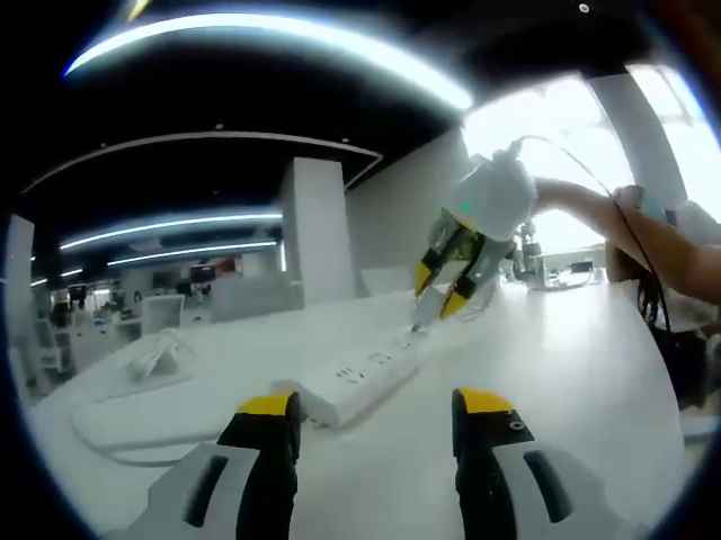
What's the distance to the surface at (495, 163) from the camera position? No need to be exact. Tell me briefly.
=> Roughly 15 cm.
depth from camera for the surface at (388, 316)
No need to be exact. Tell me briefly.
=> Close to 64 cm.
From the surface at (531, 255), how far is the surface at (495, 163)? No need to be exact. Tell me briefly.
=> I'd say 70 cm.
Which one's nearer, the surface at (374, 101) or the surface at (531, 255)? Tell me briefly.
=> The closer one is the surface at (531, 255).
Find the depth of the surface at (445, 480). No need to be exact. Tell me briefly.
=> It's roughly 9 cm from the lens.
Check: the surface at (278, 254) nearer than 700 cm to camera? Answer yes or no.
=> yes
